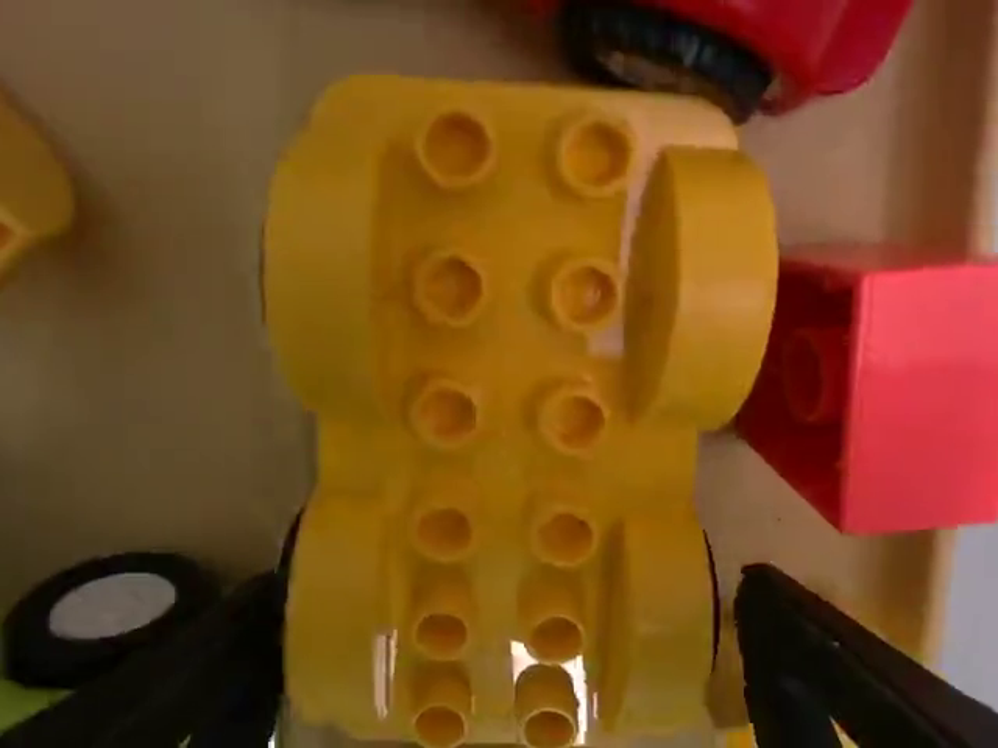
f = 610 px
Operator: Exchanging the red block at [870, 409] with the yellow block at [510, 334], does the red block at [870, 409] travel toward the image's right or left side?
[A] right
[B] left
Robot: B
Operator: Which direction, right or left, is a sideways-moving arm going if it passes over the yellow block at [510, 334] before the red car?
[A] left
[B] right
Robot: B
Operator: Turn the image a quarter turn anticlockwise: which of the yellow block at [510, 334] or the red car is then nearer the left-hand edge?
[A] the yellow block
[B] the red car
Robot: B
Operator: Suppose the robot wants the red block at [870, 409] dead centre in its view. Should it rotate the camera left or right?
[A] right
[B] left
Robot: A
